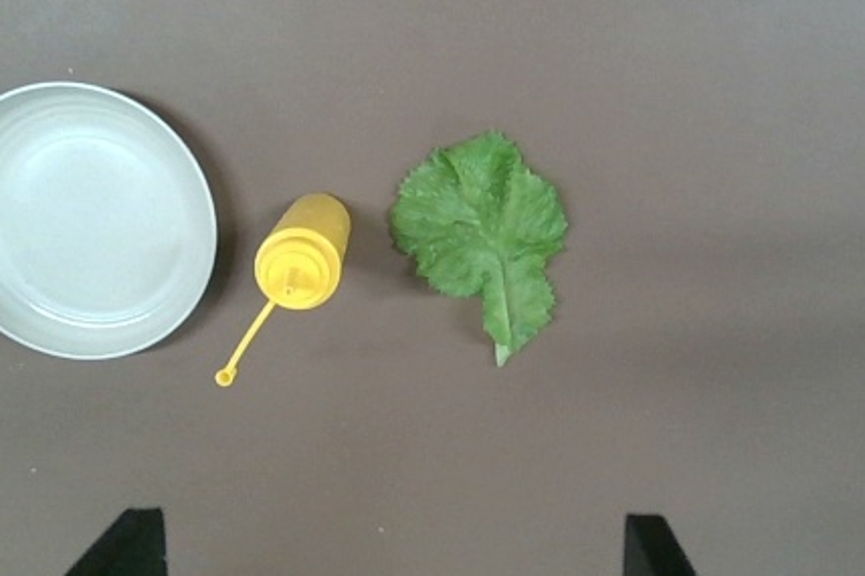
After img = np.flipud(img), which side of the yellow squeeze bottle near (302, 253) is the leaf on, left or right?
Right
With x counting up from the image's left edge, would assigning the leaf's x to the yellow squeeze bottle near (302, 253) by mistake give an x that is too small or too large?
Too large
